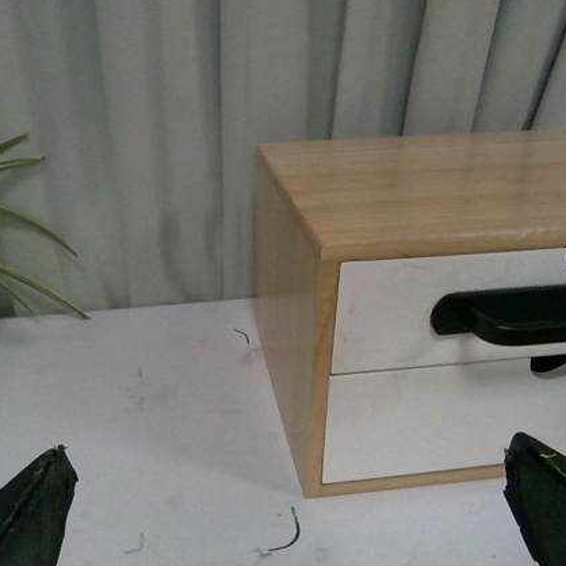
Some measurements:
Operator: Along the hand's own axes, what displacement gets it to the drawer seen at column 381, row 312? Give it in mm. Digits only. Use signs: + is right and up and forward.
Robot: (86, -86, 209)
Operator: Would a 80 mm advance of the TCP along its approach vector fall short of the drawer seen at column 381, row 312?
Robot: yes
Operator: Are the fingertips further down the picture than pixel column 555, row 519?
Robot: no
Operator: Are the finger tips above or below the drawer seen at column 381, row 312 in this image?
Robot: below
